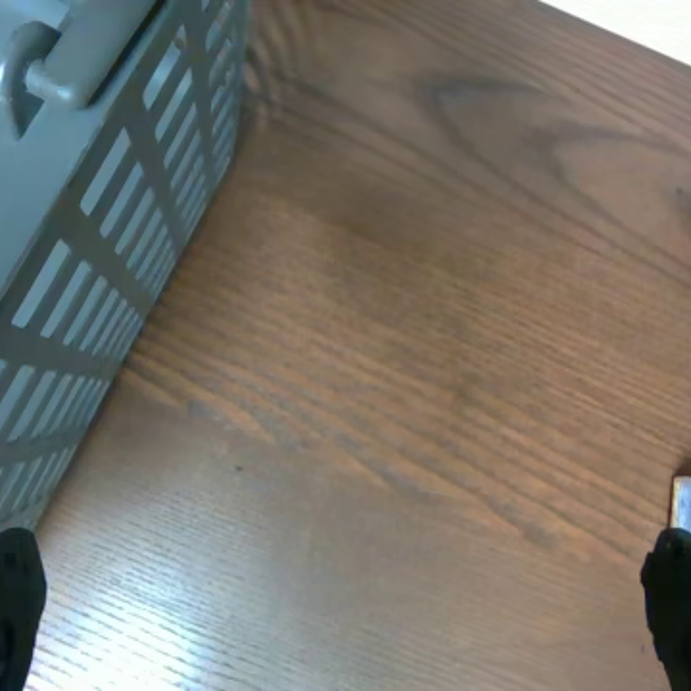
The side of the gripper that the grey slotted basket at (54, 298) is on is the left.
The grey slotted basket appears at a camera distance of 18.3 centimetres.
The up/down move of the end effector in its own frame that lines it up with the grey slotted basket is 0.4 centimetres up.
